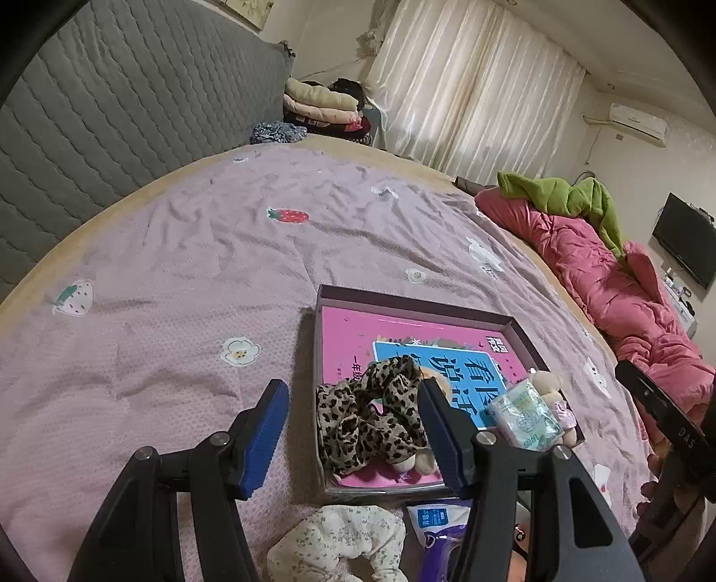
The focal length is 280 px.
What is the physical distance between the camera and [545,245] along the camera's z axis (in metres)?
0.837

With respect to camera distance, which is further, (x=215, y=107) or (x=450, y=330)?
(x=215, y=107)

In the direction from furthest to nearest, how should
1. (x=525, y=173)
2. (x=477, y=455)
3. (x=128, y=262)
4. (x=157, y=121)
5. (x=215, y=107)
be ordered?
(x=525, y=173), (x=215, y=107), (x=157, y=121), (x=128, y=262), (x=477, y=455)

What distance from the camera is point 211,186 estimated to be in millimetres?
461

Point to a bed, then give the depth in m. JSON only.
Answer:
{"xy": [188, 251], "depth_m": 0.310}

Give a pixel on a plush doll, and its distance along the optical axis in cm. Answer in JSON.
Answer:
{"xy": [548, 385], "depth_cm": 25.9}

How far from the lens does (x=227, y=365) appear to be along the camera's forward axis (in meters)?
0.222

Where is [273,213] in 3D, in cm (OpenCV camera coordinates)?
(-14.4, -17.7, 45.0)

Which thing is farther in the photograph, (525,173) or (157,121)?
(525,173)

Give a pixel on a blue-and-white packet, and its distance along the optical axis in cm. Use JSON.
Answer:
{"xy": [436, 519], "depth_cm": 14.6}

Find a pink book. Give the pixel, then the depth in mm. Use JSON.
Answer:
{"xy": [354, 331], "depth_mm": 308}

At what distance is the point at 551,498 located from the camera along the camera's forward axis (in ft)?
0.154

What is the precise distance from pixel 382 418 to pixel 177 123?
79.2 centimetres

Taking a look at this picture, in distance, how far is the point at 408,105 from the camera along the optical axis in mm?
2045

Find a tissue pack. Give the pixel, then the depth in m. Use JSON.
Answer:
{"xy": [526, 419], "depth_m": 0.224}

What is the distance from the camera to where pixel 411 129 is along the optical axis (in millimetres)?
2217

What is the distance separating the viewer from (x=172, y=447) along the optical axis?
14.9 centimetres

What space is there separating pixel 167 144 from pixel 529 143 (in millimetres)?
3252

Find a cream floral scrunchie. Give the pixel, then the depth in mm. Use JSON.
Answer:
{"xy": [345, 542], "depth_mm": 129}

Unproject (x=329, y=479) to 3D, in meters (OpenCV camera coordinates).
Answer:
(-0.018, 0.117, 0.168)

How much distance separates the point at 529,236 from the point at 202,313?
1096 mm

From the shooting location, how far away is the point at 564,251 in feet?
2.486

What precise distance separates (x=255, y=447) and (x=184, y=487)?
0.028m
